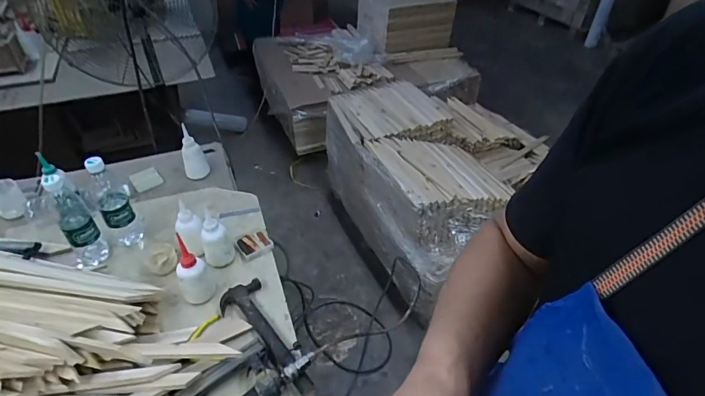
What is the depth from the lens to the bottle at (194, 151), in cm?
115.3
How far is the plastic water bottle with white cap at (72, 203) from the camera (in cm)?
87.5
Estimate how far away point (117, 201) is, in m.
0.893
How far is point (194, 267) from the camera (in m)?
0.800
